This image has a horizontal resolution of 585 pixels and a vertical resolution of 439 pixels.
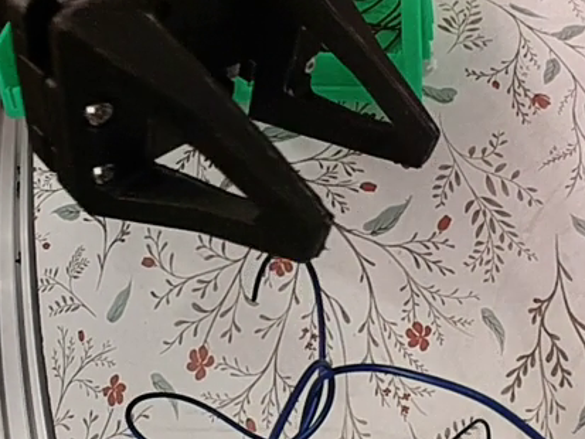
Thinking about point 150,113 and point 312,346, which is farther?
point 312,346

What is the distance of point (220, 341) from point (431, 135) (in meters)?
0.18

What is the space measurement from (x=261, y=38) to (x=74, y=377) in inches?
9.73

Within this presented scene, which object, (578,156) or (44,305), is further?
(44,305)

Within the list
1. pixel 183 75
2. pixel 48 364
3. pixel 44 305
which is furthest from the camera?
pixel 44 305

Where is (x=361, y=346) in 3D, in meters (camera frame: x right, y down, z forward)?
(0.036, 0.065, 0.242)

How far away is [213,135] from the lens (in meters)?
0.10

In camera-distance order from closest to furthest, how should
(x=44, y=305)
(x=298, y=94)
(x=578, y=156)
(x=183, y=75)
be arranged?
1. (x=183, y=75)
2. (x=298, y=94)
3. (x=578, y=156)
4. (x=44, y=305)

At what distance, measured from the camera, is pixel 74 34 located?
3.73 inches

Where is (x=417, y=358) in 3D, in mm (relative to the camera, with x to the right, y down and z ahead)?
(63, 69, 231)

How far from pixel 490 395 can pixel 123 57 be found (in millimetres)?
213

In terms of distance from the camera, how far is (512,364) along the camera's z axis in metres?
0.21

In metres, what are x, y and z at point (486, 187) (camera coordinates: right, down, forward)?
(0.108, -0.018, 0.254)

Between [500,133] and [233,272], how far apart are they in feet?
0.58

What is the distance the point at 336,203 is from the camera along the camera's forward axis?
0.28 m

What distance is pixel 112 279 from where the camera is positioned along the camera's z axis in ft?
1.01

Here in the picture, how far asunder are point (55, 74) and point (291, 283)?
18.7cm

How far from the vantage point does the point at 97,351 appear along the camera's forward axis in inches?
11.34

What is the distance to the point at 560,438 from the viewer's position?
19.2cm

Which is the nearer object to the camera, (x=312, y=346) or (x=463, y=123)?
(x=312, y=346)

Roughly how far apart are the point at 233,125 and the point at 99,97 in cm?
3.7

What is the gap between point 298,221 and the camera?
0.11 meters

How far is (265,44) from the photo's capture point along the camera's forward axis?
0.16m
